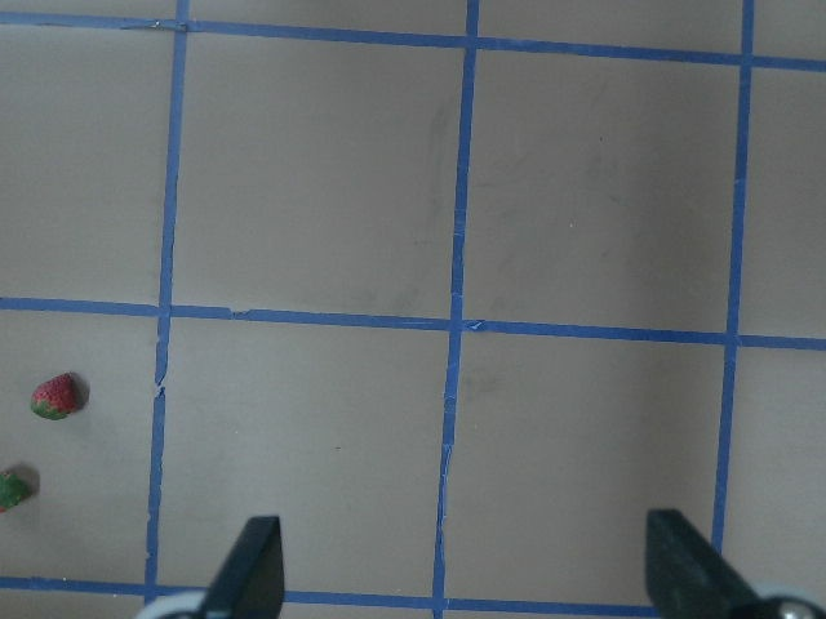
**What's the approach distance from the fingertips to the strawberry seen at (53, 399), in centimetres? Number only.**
30.5

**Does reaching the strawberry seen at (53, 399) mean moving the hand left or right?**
left

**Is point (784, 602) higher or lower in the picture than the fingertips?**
lower

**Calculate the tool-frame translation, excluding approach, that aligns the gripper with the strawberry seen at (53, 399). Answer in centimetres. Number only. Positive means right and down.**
[-30.1, 4.4]

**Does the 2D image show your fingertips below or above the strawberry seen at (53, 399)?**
below

